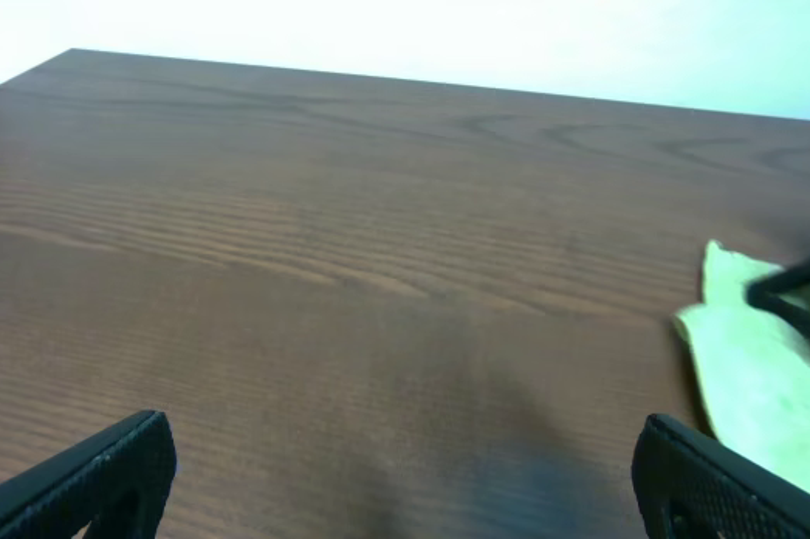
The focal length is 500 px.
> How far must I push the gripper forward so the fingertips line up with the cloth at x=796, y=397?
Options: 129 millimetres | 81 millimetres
129 millimetres
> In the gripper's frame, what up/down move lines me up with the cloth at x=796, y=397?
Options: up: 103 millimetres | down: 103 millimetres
down: 103 millimetres
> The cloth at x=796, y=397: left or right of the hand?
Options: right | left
right
